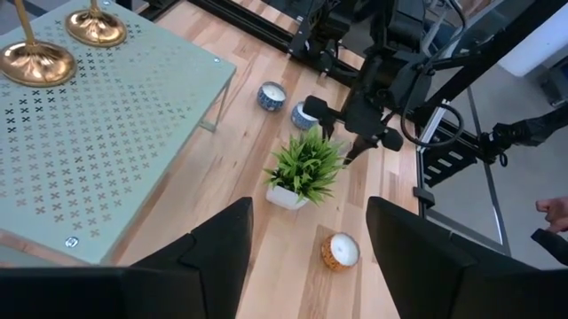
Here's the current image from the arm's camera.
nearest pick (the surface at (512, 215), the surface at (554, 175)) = The surface at (512, 215)
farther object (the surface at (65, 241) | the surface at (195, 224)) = The surface at (195, 224)
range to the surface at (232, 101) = 61.5 cm
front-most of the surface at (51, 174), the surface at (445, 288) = The surface at (445, 288)
